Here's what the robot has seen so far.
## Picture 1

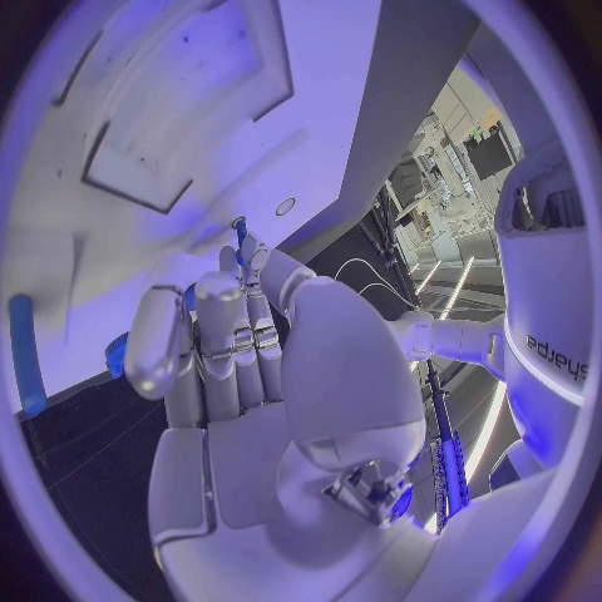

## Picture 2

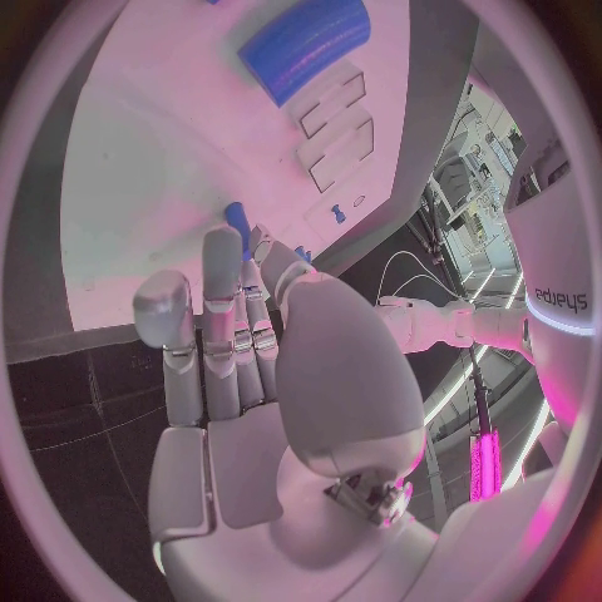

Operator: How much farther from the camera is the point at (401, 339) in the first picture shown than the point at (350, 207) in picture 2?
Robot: 14.1 centimetres
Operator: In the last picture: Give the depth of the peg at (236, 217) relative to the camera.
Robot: 12.2 centimetres
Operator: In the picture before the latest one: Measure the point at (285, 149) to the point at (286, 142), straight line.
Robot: 0.6 centimetres
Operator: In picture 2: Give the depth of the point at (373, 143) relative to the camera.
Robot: 12.5 centimetres
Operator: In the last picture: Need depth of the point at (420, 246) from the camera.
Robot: 62.3 centimetres
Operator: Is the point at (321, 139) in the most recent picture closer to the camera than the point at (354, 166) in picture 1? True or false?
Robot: True
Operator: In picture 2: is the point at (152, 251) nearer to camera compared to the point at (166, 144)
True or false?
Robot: False
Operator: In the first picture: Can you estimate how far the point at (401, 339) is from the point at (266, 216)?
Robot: 41.9 centimetres
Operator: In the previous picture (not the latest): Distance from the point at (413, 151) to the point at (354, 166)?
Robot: 177.6 centimetres
